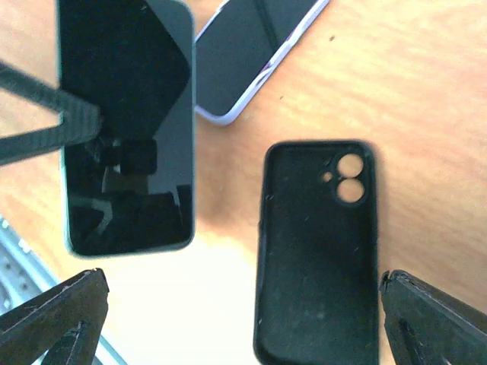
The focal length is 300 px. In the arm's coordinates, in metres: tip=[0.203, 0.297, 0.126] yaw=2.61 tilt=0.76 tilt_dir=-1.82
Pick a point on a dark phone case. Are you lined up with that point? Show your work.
Dark phone case: at (316, 302)
Spot straight below the gripper: (287, 274)
Error right in the picture ~ 0.018 m
Error up in the picture ~ -0.017 m
Picture right, in the arm's axes = (cos(yaw), sin(yaw)) = (cos(2.61), sin(2.61)) = (-0.862, 0.507)
Picture up, in the arm's axes = (-sin(yaw), cos(yaw)) = (-0.507, -0.862)
Move = error right * picture right + error up * picture up = 0.018 * (-0.862, 0.507) + (-0.017) * (-0.507, -0.862) = (-0.007, 0.024) m
Target = tip + move = (0.203, 0.297) + (-0.007, 0.024) = (0.196, 0.321) m
Distance to move = sqrt((-0.007)**2 + 0.024**2) = 0.025 m
Lined up (within 0.02 m)? 0.025 >= 0.02, so no
